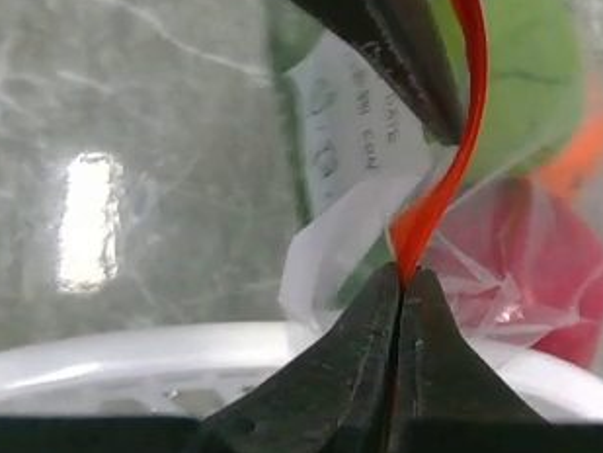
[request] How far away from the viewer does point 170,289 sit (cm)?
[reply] Around 36.4 centimetres
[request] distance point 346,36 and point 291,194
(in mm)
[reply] Around 264 millimetres
